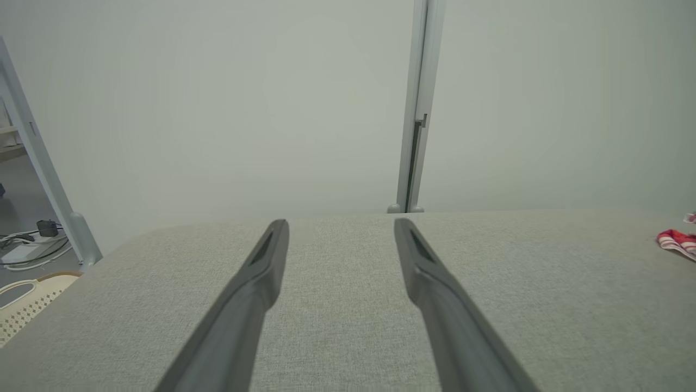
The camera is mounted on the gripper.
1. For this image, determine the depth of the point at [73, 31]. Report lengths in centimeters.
Around 57.8 centimeters.
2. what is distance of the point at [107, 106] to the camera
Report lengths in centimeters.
I'd say 65.7 centimeters.
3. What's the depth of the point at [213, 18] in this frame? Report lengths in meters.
Close to 0.594 meters.
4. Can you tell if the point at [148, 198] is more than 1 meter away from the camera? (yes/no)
no
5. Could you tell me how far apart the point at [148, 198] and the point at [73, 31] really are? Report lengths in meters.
Straight line: 0.434 meters.
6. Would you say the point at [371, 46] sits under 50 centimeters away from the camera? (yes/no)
no
